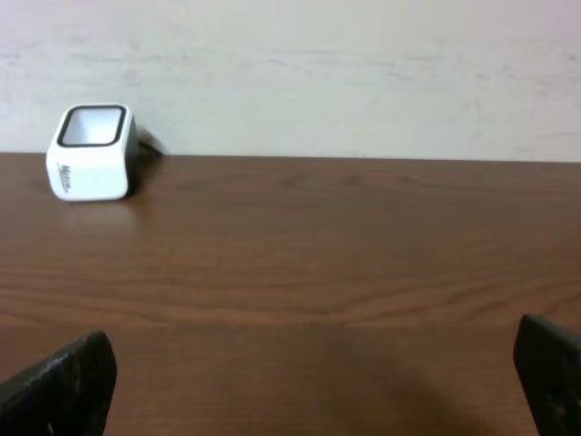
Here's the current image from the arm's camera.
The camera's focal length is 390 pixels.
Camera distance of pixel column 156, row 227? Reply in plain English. 436 millimeters from the camera.
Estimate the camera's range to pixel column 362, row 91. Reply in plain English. Close to 545 millimeters.
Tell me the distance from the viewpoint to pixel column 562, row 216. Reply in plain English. I'd estimate 459 millimeters.
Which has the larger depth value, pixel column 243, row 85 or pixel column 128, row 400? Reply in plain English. My answer is pixel column 243, row 85.
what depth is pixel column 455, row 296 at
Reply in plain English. Roughly 343 millimeters.
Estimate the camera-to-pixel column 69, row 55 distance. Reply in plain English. That's 535 millimeters.
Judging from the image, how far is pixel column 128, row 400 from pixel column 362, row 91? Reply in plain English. approx 461 millimeters
